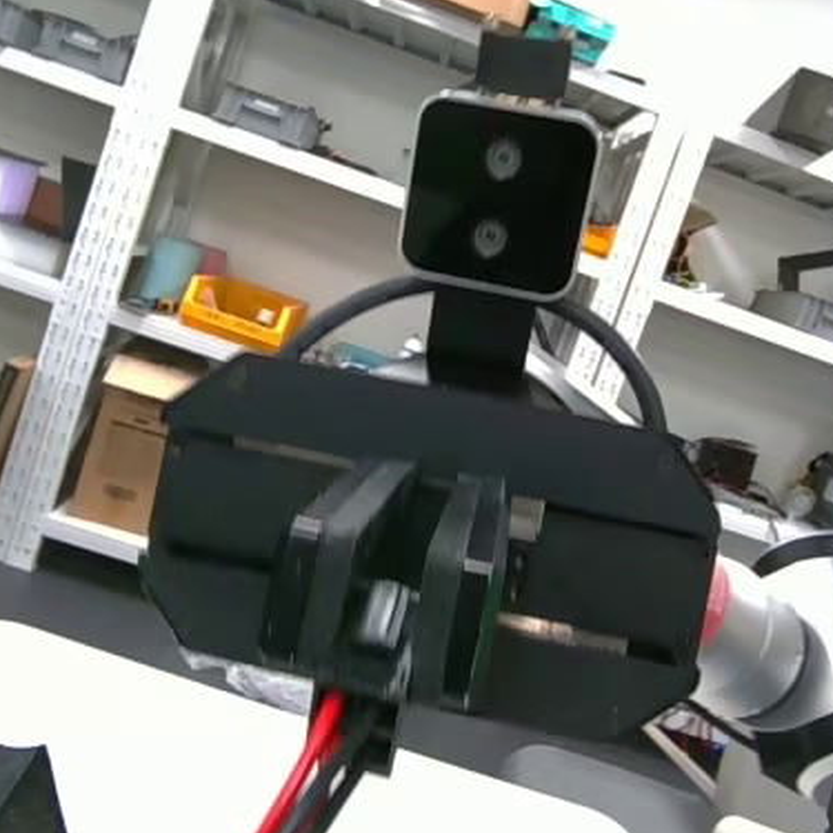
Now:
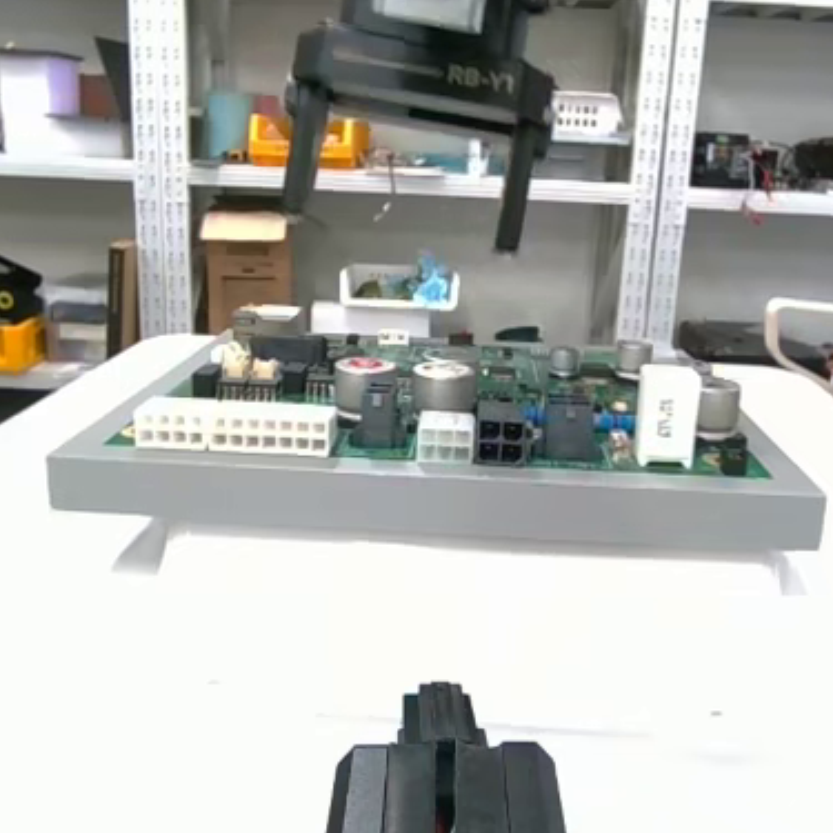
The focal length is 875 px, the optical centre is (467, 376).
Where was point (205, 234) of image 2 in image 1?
[108, 376]
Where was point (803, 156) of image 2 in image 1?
[706, 452]
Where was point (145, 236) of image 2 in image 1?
[47, 360]
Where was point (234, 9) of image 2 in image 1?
[211, 162]
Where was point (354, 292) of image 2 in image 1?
hidden
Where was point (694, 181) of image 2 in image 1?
hidden
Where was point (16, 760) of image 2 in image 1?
out of view
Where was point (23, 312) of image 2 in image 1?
out of view
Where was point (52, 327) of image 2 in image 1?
out of view
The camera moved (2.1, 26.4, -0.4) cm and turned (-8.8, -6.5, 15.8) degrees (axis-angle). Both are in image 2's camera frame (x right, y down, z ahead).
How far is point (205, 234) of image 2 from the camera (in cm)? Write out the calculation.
Same point in image 1: (108, 376)
Lens distortion: small
Without the rotation = (108, 376) rotated by (8.8, 6.5, -15.8) degrees = (212, 326)
Shift in y = 326 - 234 = 92 px
Pixels from centre = 326 - 376 = -50 px
Depth = (focal length * move down - pixels from centre * move ahead) / shift = (875 * 26.4 - (-50) * (-0.4)) / 92 = (23100 - 20) / 92 = 23080 / 92 = 250.9 cm
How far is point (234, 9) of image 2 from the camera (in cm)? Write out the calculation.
Same point in image 1: (211, 162)
Lens distortion: small
Without the rotation = (211, 162) rotated by (8.8, 6.5, -15.8) degrees = (239, 91)
Shift in y = 91 - 9 = 82 px
Pixels from centre = 91 - 376 = -285 px
Depth = (focal length * move down - pixels from centre * move ahead) / shift = (875 * 26.4 - (-285) * (-0.4)) / 82 = (23100 - 114) / 82 = 22986 / 82 = 280.3 cm
